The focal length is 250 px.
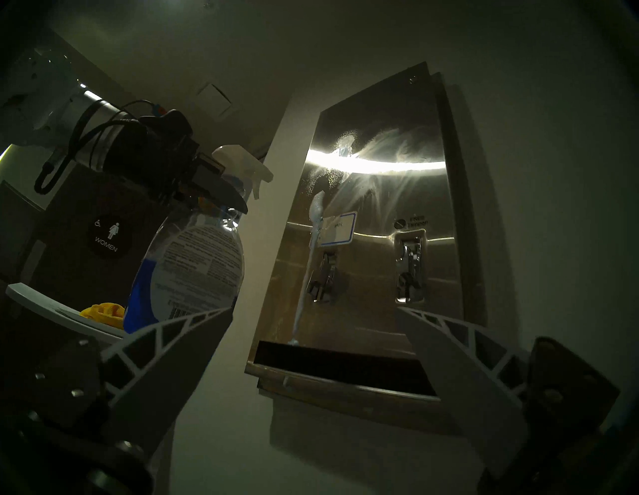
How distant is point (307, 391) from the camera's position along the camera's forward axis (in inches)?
11.37

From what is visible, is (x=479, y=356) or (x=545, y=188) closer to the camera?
(x=479, y=356)

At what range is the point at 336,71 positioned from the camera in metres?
0.909

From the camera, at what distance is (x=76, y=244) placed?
1266 mm

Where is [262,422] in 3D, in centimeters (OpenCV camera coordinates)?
(-8.4, 28.4, 35.7)

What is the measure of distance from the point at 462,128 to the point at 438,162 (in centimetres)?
14.6

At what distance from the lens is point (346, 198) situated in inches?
16.42

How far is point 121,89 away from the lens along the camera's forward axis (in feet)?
5.530

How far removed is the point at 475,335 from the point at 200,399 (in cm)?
57.3

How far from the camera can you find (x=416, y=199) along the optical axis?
0.328 metres

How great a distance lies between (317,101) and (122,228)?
1.547 metres

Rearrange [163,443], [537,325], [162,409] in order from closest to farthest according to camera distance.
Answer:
[162,409]
[537,325]
[163,443]

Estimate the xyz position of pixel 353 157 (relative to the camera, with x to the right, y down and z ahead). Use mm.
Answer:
(75, -173, 466)

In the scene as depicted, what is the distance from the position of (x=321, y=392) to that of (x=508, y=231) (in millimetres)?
309

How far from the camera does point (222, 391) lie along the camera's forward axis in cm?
44.3

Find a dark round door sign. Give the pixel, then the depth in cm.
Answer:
(107, 234), 143.3 cm

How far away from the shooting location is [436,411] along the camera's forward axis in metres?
0.197

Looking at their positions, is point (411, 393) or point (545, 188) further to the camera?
point (545, 188)
